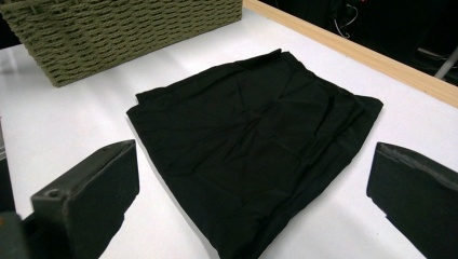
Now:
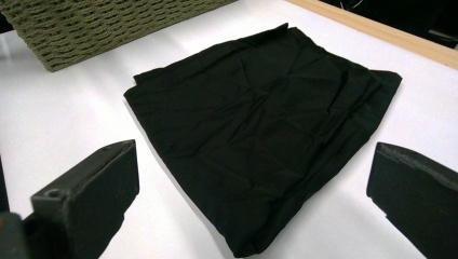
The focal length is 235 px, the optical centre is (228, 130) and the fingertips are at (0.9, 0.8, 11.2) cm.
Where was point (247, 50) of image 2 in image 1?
[243, 73]
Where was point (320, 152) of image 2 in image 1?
[306, 173]
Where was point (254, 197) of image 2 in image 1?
[244, 214]
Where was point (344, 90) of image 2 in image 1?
[329, 115]
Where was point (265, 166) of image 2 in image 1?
[255, 186]
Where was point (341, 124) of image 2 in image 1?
[326, 147]
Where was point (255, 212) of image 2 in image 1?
[245, 228]
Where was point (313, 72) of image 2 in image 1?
[303, 97]
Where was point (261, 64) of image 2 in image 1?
[255, 87]
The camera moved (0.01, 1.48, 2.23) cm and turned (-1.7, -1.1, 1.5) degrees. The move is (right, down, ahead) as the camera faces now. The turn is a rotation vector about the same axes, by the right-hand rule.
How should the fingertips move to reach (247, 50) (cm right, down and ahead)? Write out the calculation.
Same point in image 1: (243, 73)
Lens distortion: small
With the camera's turn undone = (243, 73) rotated by (1.7, 1.1, -1.5) degrees = (246, 65)
Disparity in y = 65 - 50 = 15 px
Pixels from centre = 65 - 130 = -65 px
Depth = (focal length * move down - pixels from centre * move ahead) / disparity = (235 * 1.48 - (-65) * 2.23) / 15 = (347.8 - (-144.95)) / 15 = 492.75 / 15 = 32.9 cm
Right of the camera ~ 2.8 cm
Down from the camera ~ -11.3 cm
Offset = (right, down, depth) - fingertips = (2.8, -11.3, 32.9) - (0.9, 0.8, 11.2) = (1.9, -12.1, 21.7) cm
Between the fingers? no
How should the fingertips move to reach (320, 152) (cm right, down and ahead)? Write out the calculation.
Same point in image 1: (306, 173)
Lens distortion: small
With the camera's turn undone = (306, 173) rotated by (1.7, 1.1, -1.5) degrees = (312, 164)
Disparity in y = 164 - 152 = 12 px
Pixels from centre = 164 - 130 = 34 px
Depth = (focal length * move down - pixels from centre * move ahead) / disparity = (235 * 1.48 - 34 * 2.23) / 12 = (347.8 - 75.82) / 12 = 271.98 / 12 = 22.7 cm
Right of the camera = (x - centre x) * depth / focal length = (320 - 228) * 22.7 / 235 = 8.9 cm
Down from the camera = (y - centre y) * depth / focal length = (152 - 130) * 22.7 / 235 = 2.1 cm
Offset = (right, down, depth) - fingertips = (8.9, 2.1, 22.7) - (0.9, 0.8, 11.2) = (8.0, 1.3, 11.5) cm
Between the fingers? no
